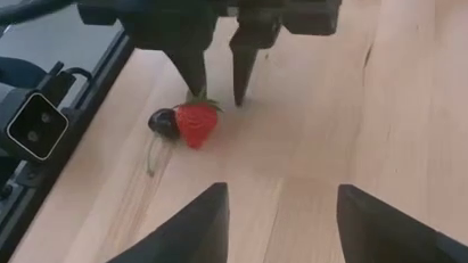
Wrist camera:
The correct sideways move for the gripper to line up with the red strawberry at (196, 113) is to the left.
Best lateral move for the gripper to line up with the dark cherry: left.
